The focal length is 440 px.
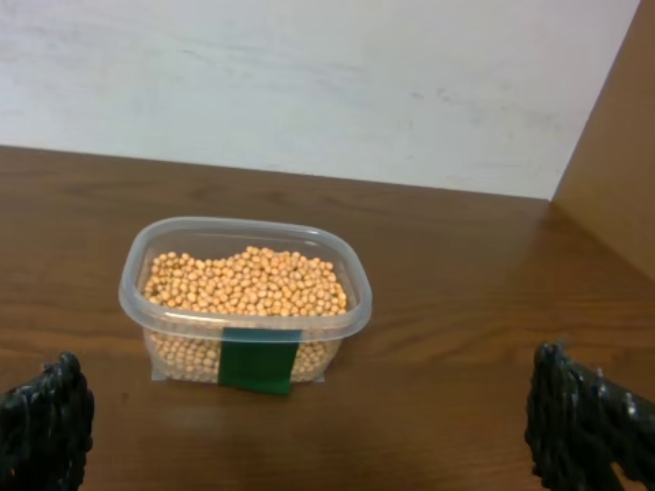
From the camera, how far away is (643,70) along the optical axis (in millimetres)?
614

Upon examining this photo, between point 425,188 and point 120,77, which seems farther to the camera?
point 425,188

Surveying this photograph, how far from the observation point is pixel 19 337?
295 millimetres

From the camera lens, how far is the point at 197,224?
0.330 m

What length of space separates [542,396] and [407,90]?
0.574 metres

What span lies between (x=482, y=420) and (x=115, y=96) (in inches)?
20.53

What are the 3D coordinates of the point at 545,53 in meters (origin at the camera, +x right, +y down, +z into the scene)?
(0.300, -0.265, 0.626)

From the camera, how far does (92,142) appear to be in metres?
0.546

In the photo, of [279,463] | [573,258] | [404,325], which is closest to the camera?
[279,463]

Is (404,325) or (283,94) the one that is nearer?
(404,325)

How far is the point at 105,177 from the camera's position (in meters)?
0.518

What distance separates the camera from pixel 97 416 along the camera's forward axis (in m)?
0.259

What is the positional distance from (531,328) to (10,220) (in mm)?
505

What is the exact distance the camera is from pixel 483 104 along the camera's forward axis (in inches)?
25.31

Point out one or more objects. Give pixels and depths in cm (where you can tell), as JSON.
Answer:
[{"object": "clear tub", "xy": [246, 227]}, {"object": "beans", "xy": [246, 281], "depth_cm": 31.4}]

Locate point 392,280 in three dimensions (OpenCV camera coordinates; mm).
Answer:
(63, 34, 443)

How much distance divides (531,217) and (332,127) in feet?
1.024

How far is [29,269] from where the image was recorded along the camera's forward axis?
0.357m
